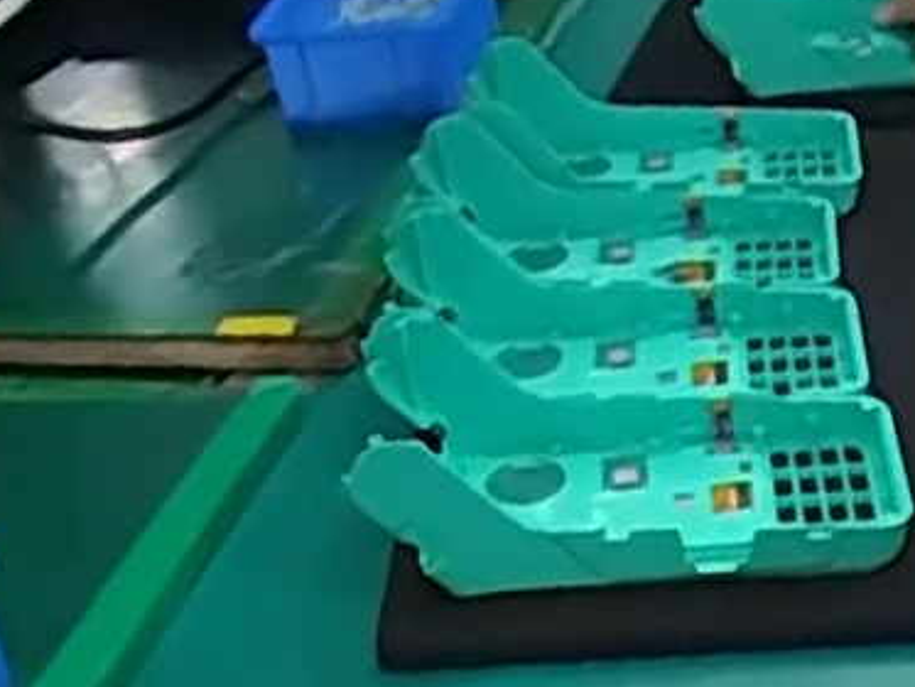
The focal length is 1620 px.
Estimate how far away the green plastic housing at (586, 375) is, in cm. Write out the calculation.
Edge pixels: (366, 368), (867, 397)
Real size: about 17.7 cm
Apparent size = sqrt((867 - 366)^2 + (397 - 368)^2) = 502 px
Distance = focal length * real size / apparent size = 1620 * 17.7 / 502 = 57.1 cm
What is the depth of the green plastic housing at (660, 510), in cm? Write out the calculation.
Edge pixels: (365, 514), (907, 480)
Real size: about 17.3 cm
Apparent size = sqrt((907 - 365)^2 + (514 - 480)^2) = 543 px
Distance = focal length * real size / apparent size = 1620 * 17.3 / 543 = 51.6 cm
